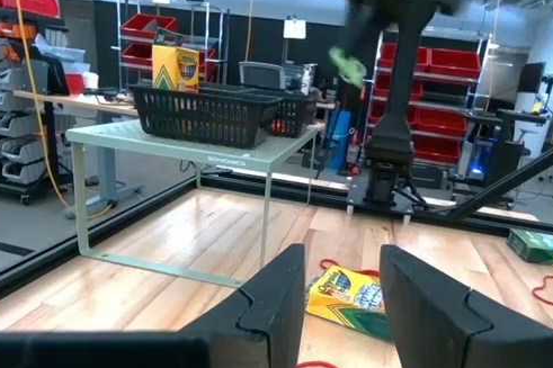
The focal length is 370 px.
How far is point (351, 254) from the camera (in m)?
0.532
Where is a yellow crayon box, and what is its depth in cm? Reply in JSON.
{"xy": [345, 299], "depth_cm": 37.6}
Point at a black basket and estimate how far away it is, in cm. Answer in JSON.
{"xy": [210, 117], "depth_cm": 39.3}
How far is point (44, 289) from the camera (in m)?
0.369
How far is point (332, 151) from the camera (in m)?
3.607
